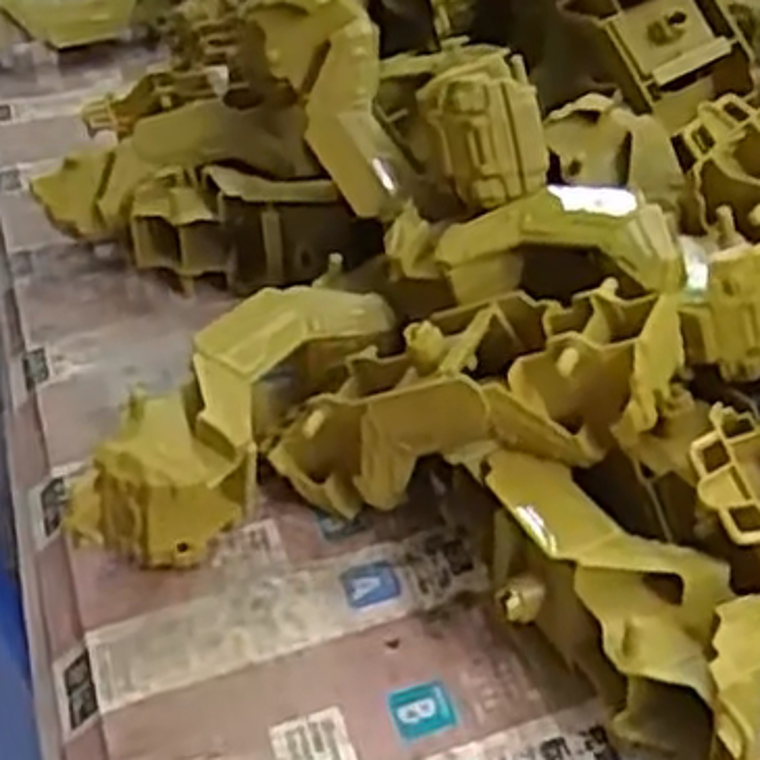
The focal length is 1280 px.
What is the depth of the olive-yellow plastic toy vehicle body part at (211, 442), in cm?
50.3
